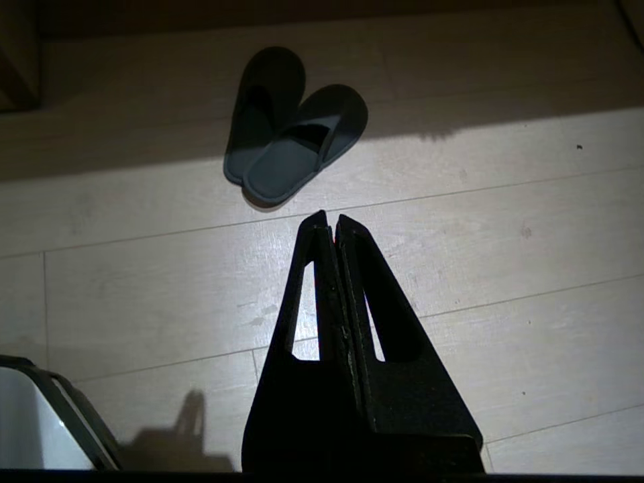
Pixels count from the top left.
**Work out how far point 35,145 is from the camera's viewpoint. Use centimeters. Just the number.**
66.7

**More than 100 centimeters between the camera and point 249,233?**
no

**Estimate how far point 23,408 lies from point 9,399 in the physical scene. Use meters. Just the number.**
0.014

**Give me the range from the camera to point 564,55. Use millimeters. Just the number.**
893

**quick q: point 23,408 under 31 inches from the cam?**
yes

